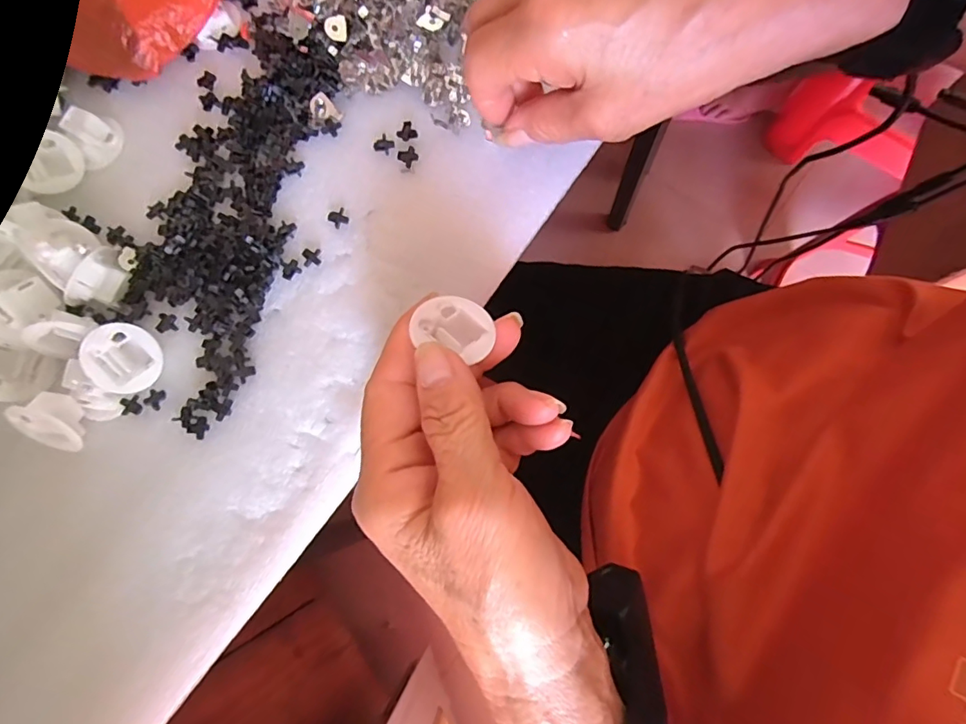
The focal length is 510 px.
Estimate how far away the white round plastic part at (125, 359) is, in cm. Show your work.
Edge pixels: (77, 359), (163, 359)
Physical span ≈ 4.1 cm
Span in pixels = 163 − 77 = 86 px
Depth = focal length × physical span / span in pixels = 510 × 4.1 / 86 = 24.3 cm
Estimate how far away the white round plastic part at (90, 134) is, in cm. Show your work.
Edge pixels: (69, 105), (108, 165)
Physical span ≈ 3.9 cm
Span in pixels = √((108 − 69)² + (165 − 105)²) = 72 px
Depth = focal length × physical span / span in pixels = 510 × 3.9 / 72 = 27.6 cm
